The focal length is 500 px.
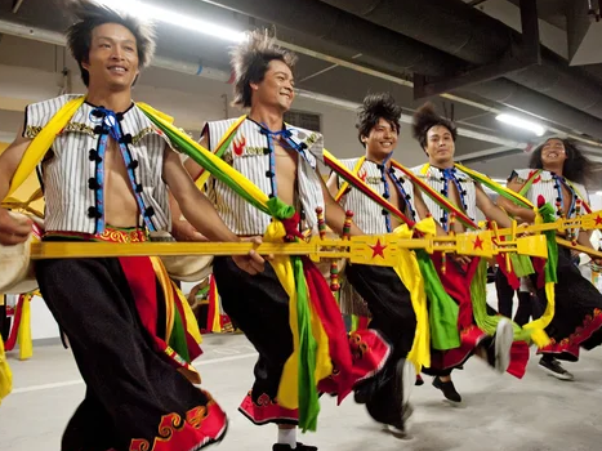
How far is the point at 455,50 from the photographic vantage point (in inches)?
187

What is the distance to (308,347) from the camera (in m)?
1.63

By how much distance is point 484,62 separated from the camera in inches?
202

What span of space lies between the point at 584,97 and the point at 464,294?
5.23 meters

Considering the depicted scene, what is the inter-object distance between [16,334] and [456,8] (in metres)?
5.32

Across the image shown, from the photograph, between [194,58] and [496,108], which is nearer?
[194,58]

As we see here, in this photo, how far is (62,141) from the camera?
1.56 meters

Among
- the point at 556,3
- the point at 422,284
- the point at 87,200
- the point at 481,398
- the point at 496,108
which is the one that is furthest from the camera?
the point at 496,108

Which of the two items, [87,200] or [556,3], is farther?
[556,3]

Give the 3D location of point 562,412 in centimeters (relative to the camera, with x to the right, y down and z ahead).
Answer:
(150, 108, 285)

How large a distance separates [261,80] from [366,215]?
1053mm

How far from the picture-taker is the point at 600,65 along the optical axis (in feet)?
27.5

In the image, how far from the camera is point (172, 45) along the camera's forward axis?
5404 mm

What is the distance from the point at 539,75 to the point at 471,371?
11.5ft

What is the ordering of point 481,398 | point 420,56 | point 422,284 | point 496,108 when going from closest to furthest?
point 422,284 → point 481,398 → point 420,56 → point 496,108

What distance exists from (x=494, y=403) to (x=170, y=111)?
5.09 metres

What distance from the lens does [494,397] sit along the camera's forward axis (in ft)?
10.6

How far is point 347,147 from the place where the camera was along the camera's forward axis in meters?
8.60

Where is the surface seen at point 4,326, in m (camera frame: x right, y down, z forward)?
(-3.08, 1.05, 5.10)

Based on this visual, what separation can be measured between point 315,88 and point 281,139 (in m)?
5.24

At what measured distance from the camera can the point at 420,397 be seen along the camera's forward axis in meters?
3.28

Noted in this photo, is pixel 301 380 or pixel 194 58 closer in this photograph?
pixel 301 380

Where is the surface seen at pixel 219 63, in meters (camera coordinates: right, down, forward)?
(-0.93, -1.85, 5.67)
